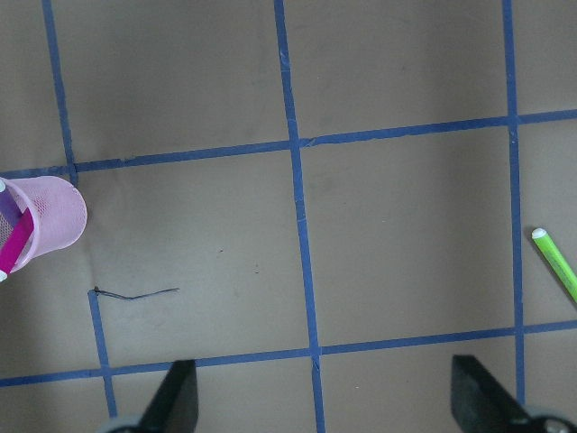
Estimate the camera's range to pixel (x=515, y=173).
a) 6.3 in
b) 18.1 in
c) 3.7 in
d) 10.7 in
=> b) 18.1 in
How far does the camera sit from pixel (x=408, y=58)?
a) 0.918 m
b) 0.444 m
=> b) 0.444 m
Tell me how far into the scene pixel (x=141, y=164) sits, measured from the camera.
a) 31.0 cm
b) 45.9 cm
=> b) 45.9 cm
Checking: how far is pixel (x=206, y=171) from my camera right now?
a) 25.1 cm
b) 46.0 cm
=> b) 46.0 cm
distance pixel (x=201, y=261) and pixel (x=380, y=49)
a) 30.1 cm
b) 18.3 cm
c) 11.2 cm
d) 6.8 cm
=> a) 30.1 cm
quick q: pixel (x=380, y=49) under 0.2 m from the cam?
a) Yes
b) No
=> b) No
